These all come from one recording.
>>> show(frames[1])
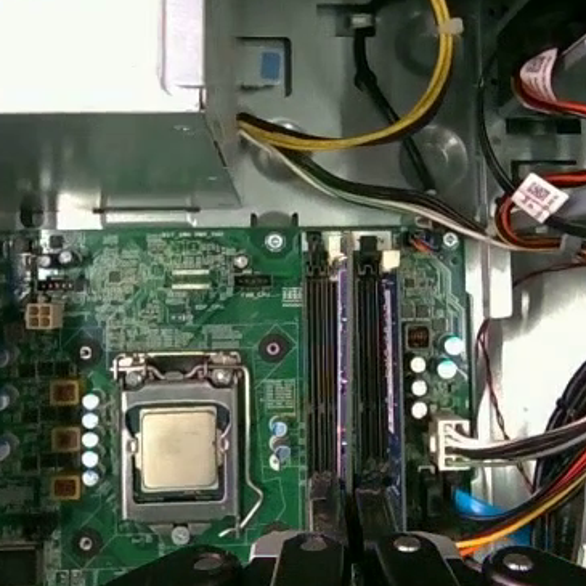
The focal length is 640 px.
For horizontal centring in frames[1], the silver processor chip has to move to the right.
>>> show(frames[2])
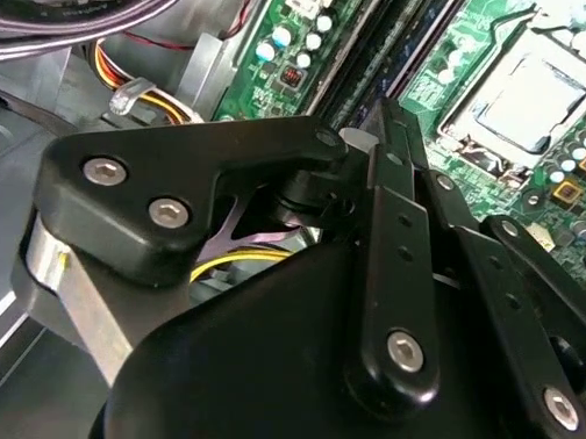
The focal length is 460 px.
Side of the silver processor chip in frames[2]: right.
